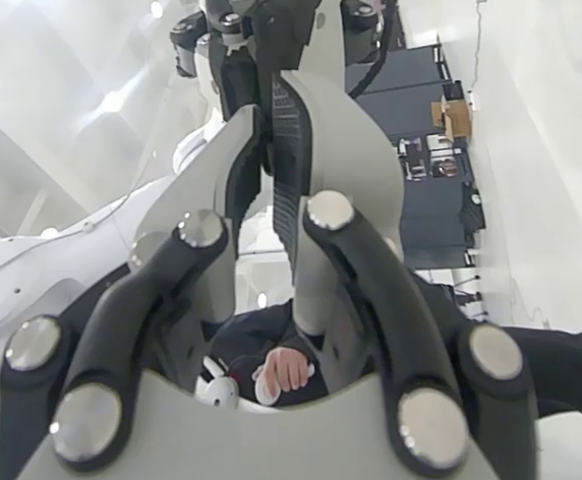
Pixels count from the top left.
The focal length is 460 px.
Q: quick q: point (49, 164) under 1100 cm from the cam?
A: Yes.
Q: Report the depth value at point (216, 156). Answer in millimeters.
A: It's 103 mm away.
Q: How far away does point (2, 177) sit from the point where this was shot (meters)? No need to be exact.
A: Roughly 4.65 m from the viewpoint.
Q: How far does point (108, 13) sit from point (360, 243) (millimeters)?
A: Just about 5943 mm.
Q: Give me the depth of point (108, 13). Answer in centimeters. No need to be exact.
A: I'd say 487 cm.
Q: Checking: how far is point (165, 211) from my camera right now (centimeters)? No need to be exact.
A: It's roughly 10 cm from the lens.
